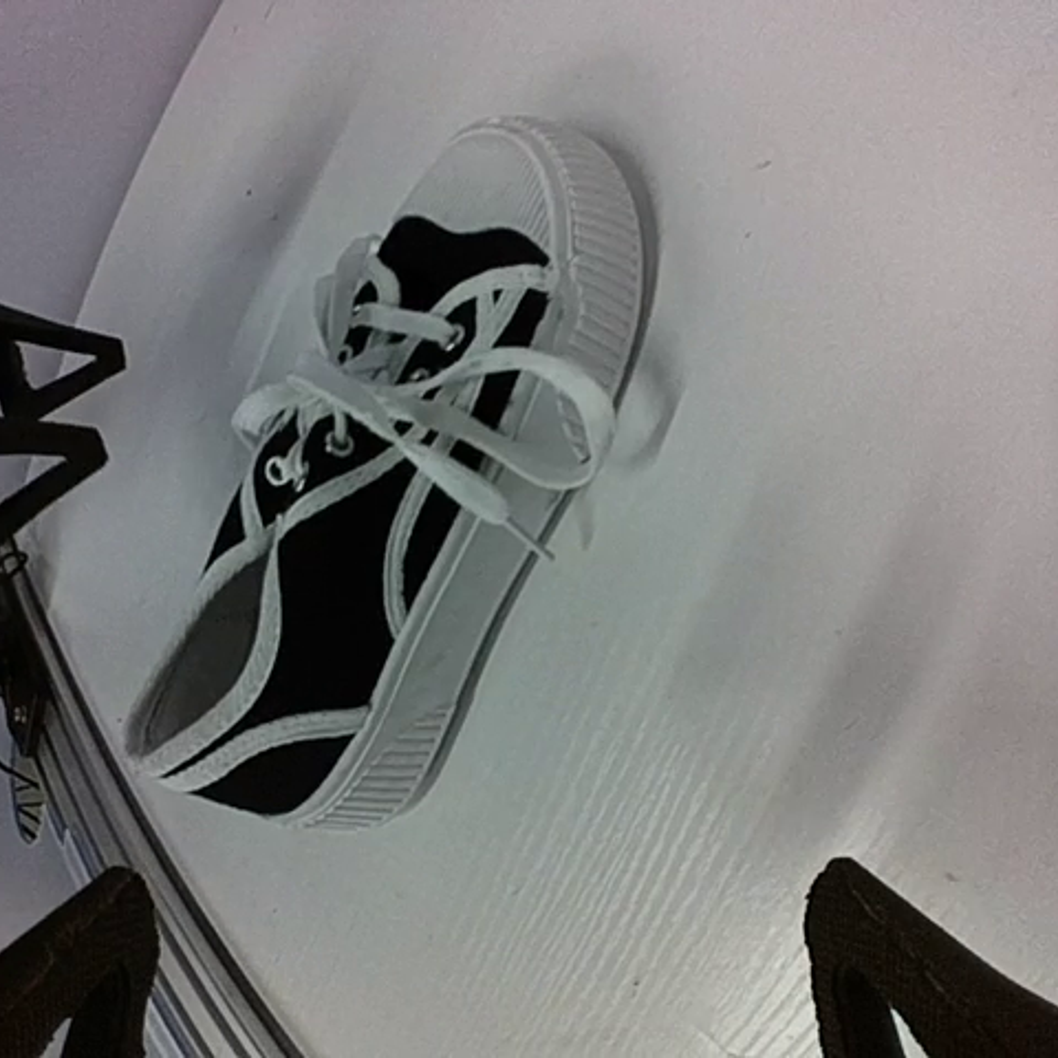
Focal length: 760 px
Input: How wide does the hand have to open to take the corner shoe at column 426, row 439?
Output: 99 millimetres
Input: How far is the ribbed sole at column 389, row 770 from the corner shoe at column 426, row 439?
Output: 101 millimetres
